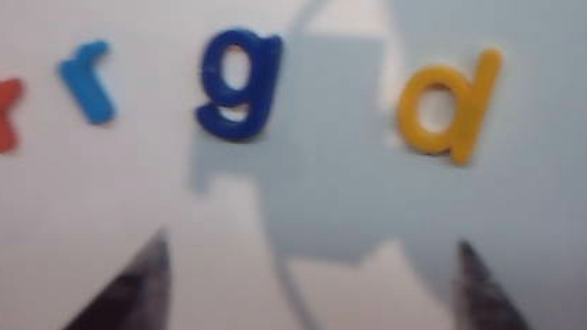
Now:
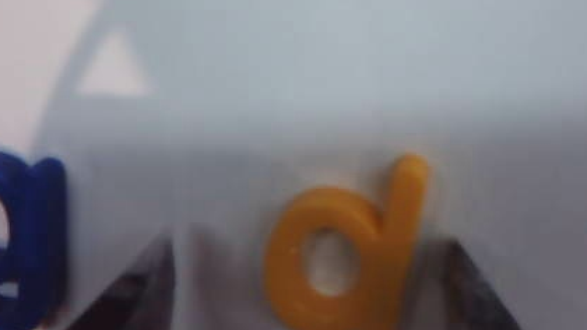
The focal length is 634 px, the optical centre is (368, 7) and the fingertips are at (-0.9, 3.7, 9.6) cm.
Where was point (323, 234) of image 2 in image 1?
[435, 90]
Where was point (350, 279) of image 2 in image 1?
[447, 120]
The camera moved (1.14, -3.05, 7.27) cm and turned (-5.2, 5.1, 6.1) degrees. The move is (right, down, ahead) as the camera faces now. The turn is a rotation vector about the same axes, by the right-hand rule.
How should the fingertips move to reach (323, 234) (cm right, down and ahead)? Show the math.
Same point in image 1: (435, 90)
Lens distortion: small
Corrected for the turn = (435, 90) rotated by (5.2, -5.1, -6.1) degrees = (383, 27)
Disparity in y = 27 - 234 = -207 px
Pixels from centre = 27 - 7 = 20 px
Depth = (focal length · move down - pixels from centre · move ahead) / disparity = (634 · (-3.05) - 20 · 7.27) / (-207) = (-1933.7 - 145.4) / (-207) = -2079.1 / (-207) = 10.0 cm
Right of the camera = (x - centre x) · depth / focal length = (323 - 368) · 10.0 / 634 = -0.7 cm
Down from the camera = (y - centre y) · depth / focal length = (234 - 7) · 10.0 / 634 = 3.6 cm
Offset = (right, down, depth) - fingertips = (-0.7, 3.6, 10.0) - (-0.9, 3.7, 9.6) = (0.2, -0.1, 0.4) cm
Between the fingers? yes
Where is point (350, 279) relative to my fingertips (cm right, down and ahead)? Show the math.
Same point in image 1: (447, 120)
Lens distortion: small
Corrected for the turn = (447, 120) rotated by (5.2, -5.1, -6.1) degrees = (398, 55)
Disparity in y = 55 - 279 = -224 px
Pixels from centre = 55 - 7 = 48 px
Depth = (focal length · move down - pixels from centre · move ahead) / disparity = (634 · (-3.05) - 48 · 7.27) / (-224) = (-1933.7 - 348.96) / (-224) = -2282.66 / (-224) = 10.2 cm
Right of the camera = (x - centre x) · depth / focal length = (350 - 368) · 10.2 / 634 = -0.3 cm
Down from the camera = (y - centre y) · depth / focal length = (279 - 7) · 10.2 / 634 = 4.4 cm
Offset = (right, down, depth) - fingertips = (-0.3, 4.4, 10.2) - (-0.9, 3.7, 9.6) = (0.6, 0.7, 0.6) cm
Between the fingers? yes
